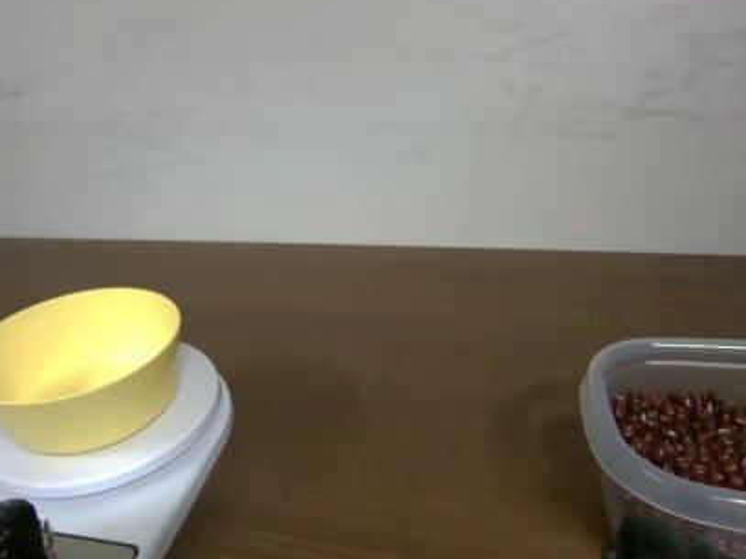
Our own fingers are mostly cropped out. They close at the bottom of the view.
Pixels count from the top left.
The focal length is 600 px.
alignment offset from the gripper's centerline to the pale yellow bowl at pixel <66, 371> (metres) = 0.172 to the left and 0.118 down
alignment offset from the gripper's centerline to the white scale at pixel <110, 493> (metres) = 0.118 to the left and 0.143 down
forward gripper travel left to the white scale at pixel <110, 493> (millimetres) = 173
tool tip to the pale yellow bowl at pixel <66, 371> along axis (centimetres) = 25.9
